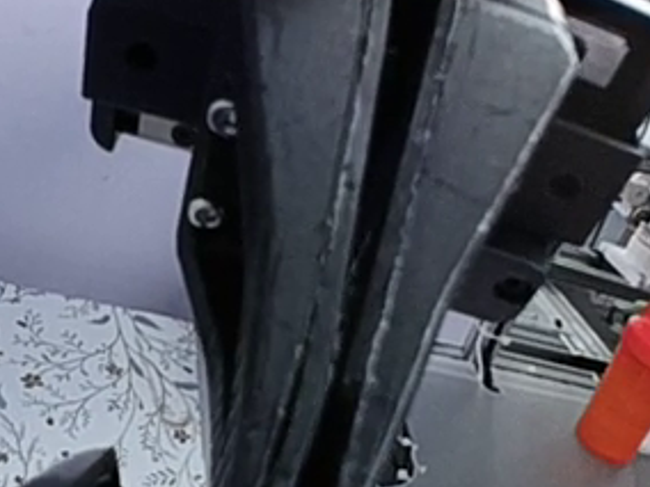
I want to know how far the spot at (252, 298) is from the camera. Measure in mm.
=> I'd say 86 mm.
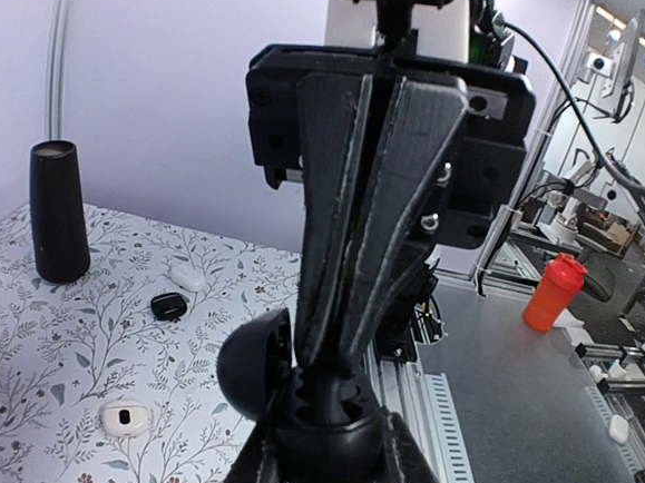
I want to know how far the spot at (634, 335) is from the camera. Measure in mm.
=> I'd say 2291 mm.
